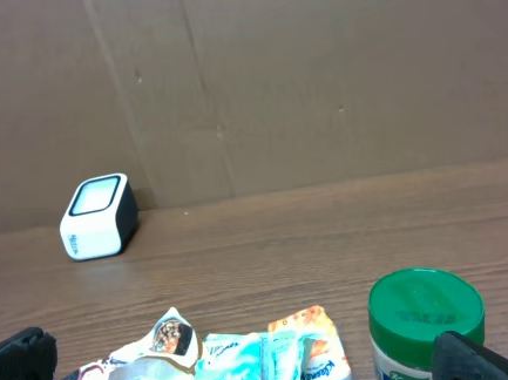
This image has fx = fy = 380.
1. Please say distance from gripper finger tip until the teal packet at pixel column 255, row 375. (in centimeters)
It's 14.4 cm.
